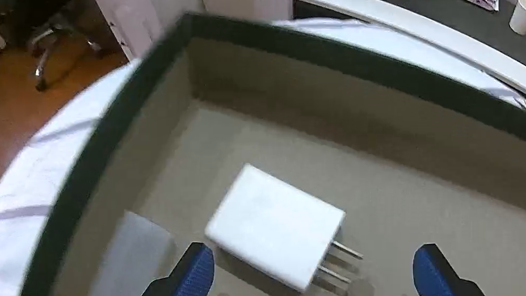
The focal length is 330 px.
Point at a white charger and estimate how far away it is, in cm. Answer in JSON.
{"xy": [276, 234], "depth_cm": 13.2}
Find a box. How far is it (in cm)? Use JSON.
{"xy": [423, 184], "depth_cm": 16.7}
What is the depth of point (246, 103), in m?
0.18
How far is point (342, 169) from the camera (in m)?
0.17
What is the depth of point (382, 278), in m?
0.15
